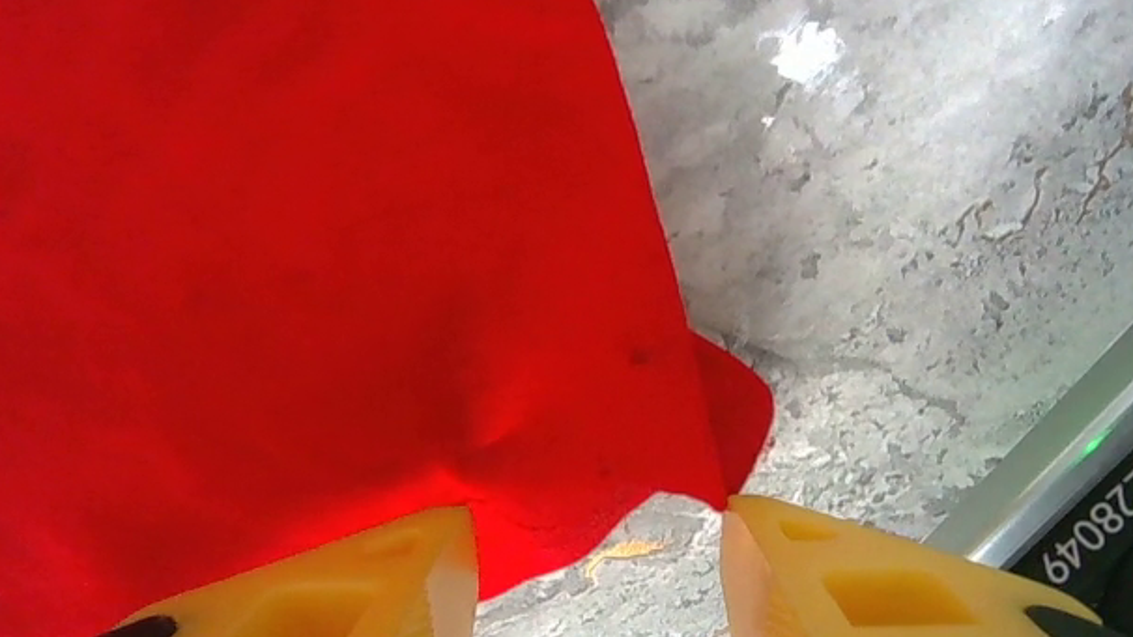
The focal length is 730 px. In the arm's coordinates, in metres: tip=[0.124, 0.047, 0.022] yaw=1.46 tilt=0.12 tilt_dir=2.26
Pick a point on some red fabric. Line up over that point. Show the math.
Red fabric: pixel (333, 279)
Going straight down, the gripper lands at: (591, 479)
Offset right in the image ≈ -0.032 m
Offset up in the image ≈ 0.033 m
Image right, in the arm's axes = (cos(yaw), sin(yaw)) = (cos(1.46), sin(1.46)) = (0.111, 0.994)
Image up, in the arm's axes = (-sin(yaw), cos(yaw)) = (-0.994, 0.111)
Move = offset right × image right + offset up × image up = -0.032 × (0.111, 0.994) + 0.033 × (-0.994, 0.111) = (-0.036, -0.028) m
Goal = tip + move = (0.124, 0.047) + (-0.036, -0.028) = (0.088, 0.019) m
Distance to move = √((-0.036)² + (-0.028)²) = 0.046 m
Lined up already (within 0.02 m)? 0.046 ≥ 0.02, so no
